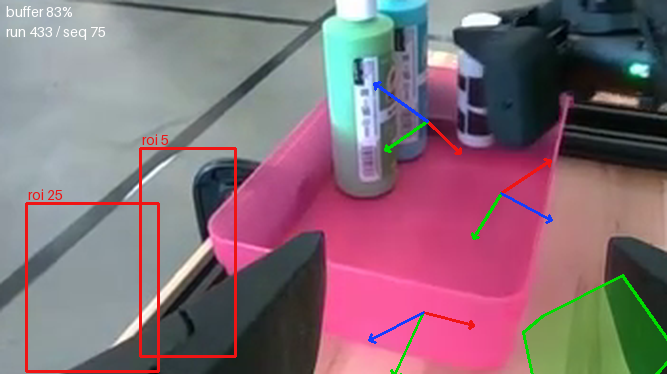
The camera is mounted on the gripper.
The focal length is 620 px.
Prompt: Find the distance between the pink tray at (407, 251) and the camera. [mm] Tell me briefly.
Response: The pink tray at (407, 251) lies at roughly 429 mm from the camera.

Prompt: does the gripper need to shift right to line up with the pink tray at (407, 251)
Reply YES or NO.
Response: NO

